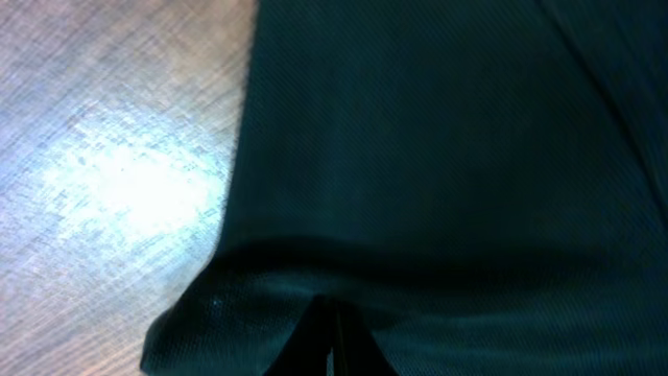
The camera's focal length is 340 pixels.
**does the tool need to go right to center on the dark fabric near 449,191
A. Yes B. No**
A

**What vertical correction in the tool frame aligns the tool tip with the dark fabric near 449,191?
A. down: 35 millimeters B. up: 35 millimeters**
B

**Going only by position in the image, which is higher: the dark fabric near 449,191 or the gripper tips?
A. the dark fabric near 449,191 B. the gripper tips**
A

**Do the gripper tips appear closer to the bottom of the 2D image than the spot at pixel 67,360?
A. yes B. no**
B

